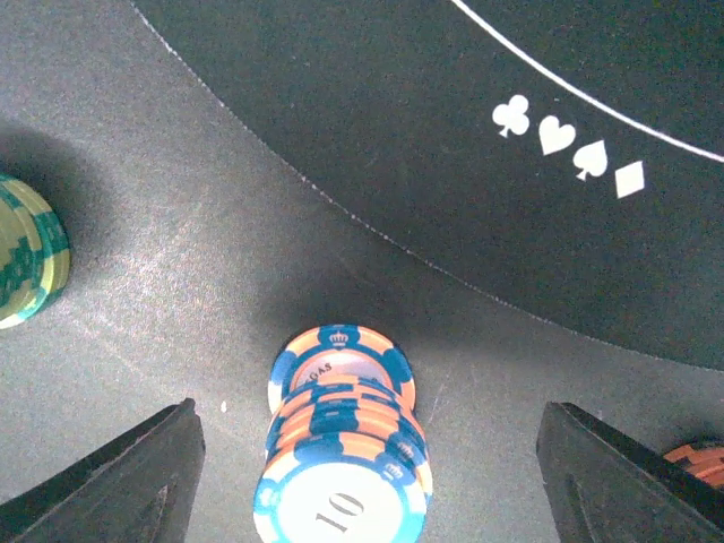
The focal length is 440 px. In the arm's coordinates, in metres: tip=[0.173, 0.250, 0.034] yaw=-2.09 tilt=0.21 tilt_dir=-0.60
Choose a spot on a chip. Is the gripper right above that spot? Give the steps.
Chip: pixel (333, 350)
Spot straight below the gripper: (370, 424)
Gap right in the picture ~ -0.009 m
Gap up in the picture ~ 0.008 m
Picture right, in the arm's axes = (cos(yaw), sin(yaw)) = (cos(-2.09), sin(-2.09)) = (-0.496, -0.868)
Picture up, in the arm's axes = (-sin(yaw), cos(yaw)) = (0.868, -0.496)
Move = gap right * picture right + gap up * picture up = -0.009 * (-0.496, -0.868) + 0.008 * (0.868, -0.496) = (0.011, 0.004) m
Target = tip + move = (0.173, 0.250) + (0.011, 0.004) = (0.184, 0.254) m
Length of the move = sqrt(0.011**2 + 0.004**2) = 0.012 m
Lined up (within 0.02 m)? 0.012 < 0.02, so yes
